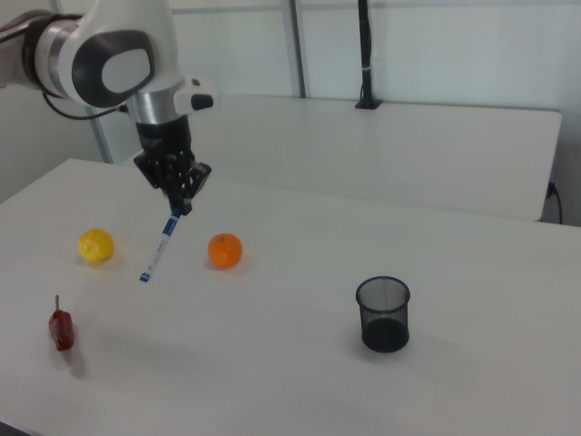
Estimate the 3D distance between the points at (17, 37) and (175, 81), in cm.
19.9
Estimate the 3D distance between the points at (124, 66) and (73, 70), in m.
0.060
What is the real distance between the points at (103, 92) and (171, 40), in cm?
12.7
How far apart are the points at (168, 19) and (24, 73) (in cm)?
19.5
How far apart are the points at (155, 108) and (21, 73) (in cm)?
17.0
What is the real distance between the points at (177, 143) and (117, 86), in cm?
15.4
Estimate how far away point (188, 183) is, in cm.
88.3
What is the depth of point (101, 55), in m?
0.645
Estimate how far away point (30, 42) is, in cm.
68.1
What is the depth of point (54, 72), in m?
0.663
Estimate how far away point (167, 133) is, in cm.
79.3
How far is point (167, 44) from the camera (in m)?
0.726
